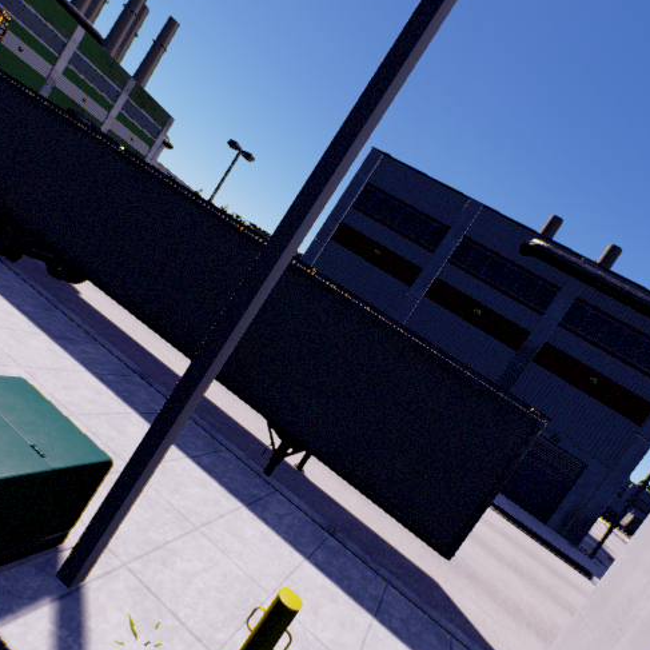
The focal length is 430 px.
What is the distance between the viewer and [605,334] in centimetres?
2518

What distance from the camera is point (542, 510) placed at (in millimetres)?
24568

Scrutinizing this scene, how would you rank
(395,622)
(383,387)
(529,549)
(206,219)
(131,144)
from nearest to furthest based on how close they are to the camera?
(395,622)
(383,387)
(206,219)
(529,549)
(131,144)

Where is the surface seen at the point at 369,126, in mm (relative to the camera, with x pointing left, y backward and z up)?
(-364, -3575, 1573)

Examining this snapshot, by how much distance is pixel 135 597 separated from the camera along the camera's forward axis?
3878 millimetres

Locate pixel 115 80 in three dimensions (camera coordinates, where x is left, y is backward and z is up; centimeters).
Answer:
(2644, -5877, 3064)

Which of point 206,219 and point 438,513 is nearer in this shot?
point 438,513

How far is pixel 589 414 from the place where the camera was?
24.5 m

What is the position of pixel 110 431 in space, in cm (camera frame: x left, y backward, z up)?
(316, -634, -160)

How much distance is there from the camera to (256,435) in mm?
10540

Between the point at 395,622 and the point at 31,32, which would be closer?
the point at 395,622

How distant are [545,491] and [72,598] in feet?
90.3

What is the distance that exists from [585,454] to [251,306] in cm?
2735

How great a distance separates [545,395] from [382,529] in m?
20.0

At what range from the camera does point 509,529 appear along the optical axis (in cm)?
1810

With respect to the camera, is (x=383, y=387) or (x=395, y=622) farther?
(x=383, y=387)

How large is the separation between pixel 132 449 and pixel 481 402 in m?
5.48

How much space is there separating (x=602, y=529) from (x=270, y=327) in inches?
2633

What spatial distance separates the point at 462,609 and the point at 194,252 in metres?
9.14

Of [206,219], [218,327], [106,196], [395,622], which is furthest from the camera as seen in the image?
[106,196]

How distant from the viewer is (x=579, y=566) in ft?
61.4

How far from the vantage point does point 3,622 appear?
3066 mm

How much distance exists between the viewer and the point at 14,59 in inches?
1944
